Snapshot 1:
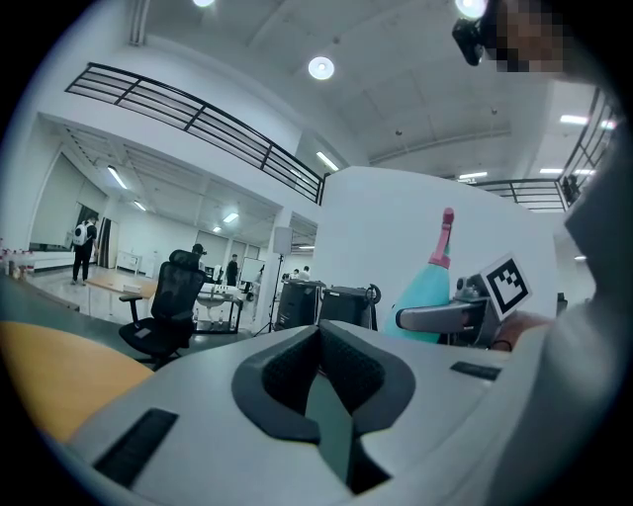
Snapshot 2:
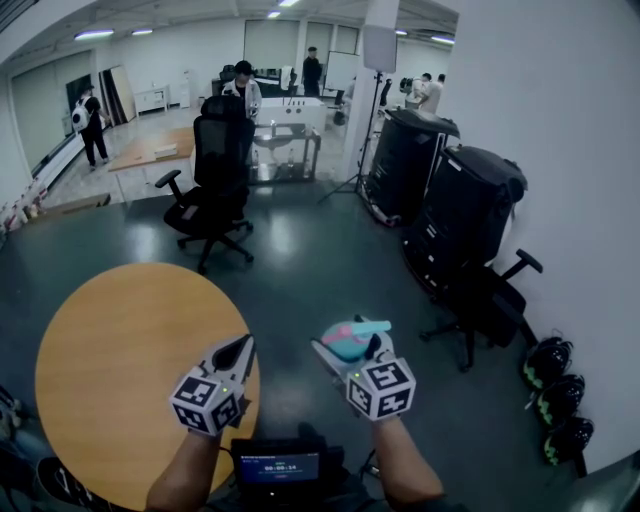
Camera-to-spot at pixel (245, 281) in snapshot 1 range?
Around 473 centimetres.
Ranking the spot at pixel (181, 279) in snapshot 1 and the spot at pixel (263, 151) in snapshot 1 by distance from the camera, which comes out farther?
The spot at pixel (263, 151) in snapshot 1.
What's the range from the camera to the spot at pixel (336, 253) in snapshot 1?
Around 278 centimetres.
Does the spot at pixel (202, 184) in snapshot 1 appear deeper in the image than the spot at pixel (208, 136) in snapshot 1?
Yes.
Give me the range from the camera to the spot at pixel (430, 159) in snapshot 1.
Around 410 centimetres.
